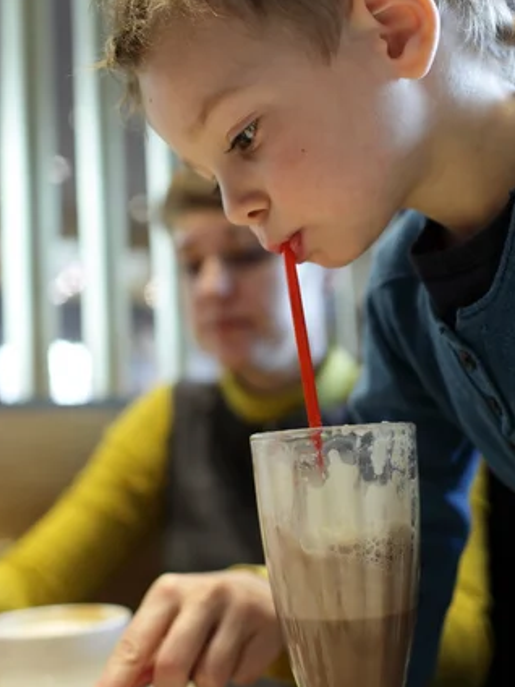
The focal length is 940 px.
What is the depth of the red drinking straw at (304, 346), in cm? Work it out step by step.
Opposite edges: (287, 244), (316, 428)
Physical size: about 13.0 cm
Apparent size = sqrt((316 - 287)^2 + (428 - 244)^2) = 186 px
Depth = focal length * physical size / apparent size = 940 * 13.0 / 186 = 65.7 cm
